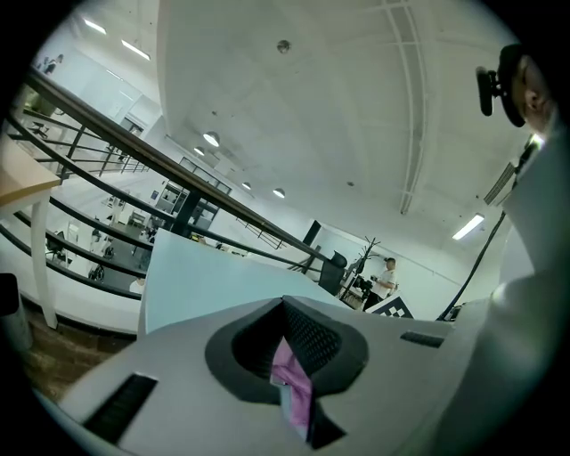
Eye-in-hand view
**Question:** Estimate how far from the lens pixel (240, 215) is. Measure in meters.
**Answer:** From the lens, pixel (240, 215) is about 0.782m away.

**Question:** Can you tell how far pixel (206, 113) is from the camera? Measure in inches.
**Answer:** The z-distance from the camera to pixel (206, 113) is 124.2in.

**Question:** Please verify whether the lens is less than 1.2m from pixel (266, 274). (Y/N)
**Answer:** Y

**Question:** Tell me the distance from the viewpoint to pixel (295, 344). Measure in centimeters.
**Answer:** In camera coordinates, pixel (295, 344) has a depth of 8.2cm.

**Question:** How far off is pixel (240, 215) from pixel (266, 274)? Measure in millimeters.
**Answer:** The distance separating pixel (266, 274) and pixel (240, 215) is roughly 381mm.

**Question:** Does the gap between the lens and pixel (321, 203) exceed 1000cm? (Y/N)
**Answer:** N

